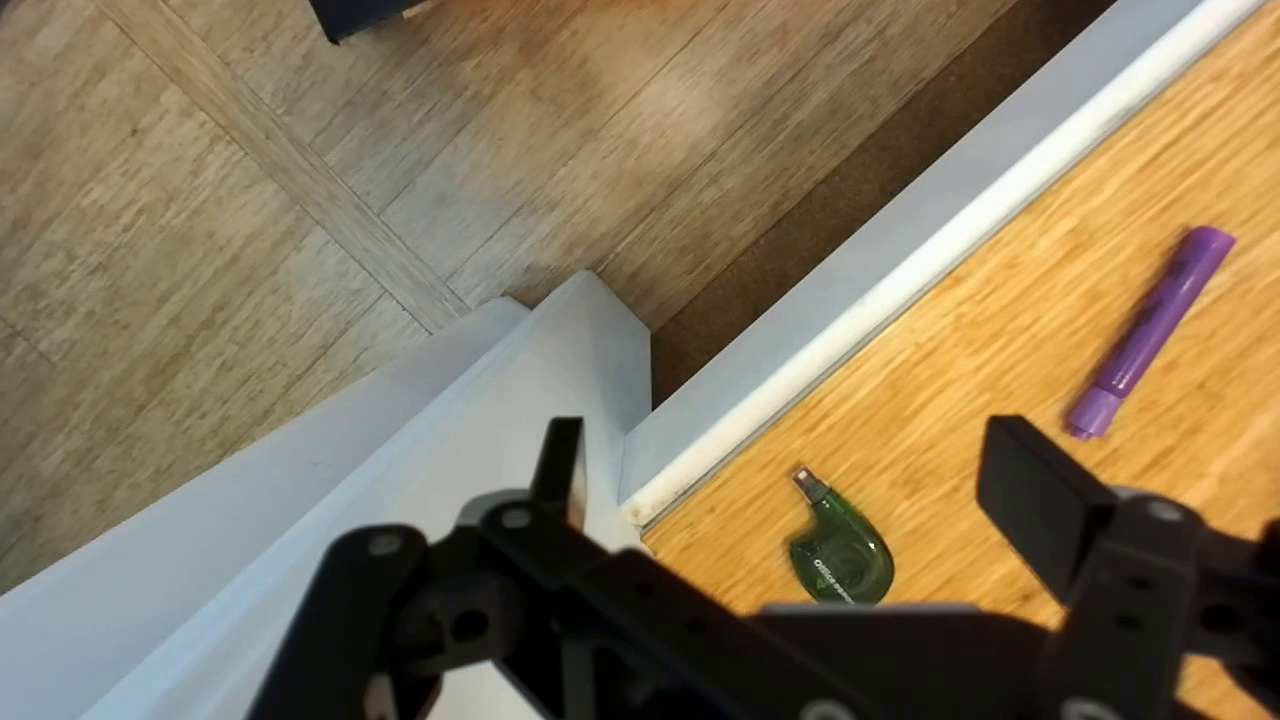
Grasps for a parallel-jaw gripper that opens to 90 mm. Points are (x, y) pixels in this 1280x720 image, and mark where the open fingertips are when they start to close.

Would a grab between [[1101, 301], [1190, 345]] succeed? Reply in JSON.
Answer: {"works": true}

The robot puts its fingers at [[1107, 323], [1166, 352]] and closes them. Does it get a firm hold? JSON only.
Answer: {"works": true}

